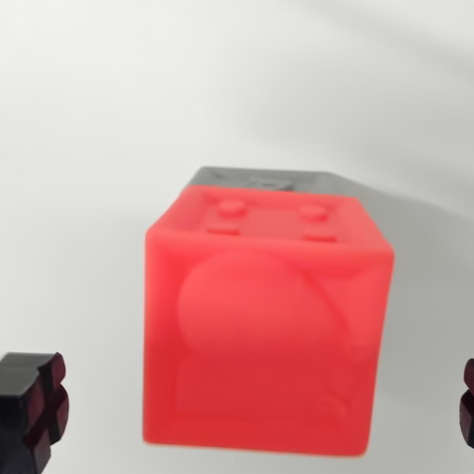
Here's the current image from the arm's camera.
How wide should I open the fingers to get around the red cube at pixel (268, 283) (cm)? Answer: 5.2 cm
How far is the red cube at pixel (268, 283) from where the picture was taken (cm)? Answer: 10.8 cm
